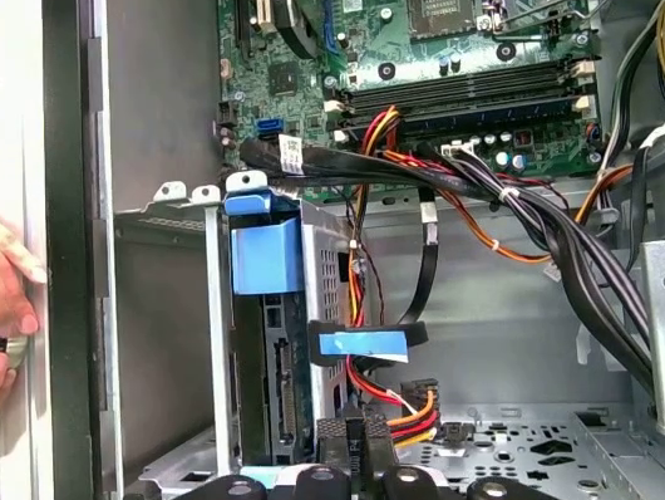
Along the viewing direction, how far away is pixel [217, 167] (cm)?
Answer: 34.0 cm
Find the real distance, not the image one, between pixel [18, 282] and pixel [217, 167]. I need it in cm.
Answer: 20.1 cm
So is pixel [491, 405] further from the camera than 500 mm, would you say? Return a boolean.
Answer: false
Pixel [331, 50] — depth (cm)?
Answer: 32.4 cm
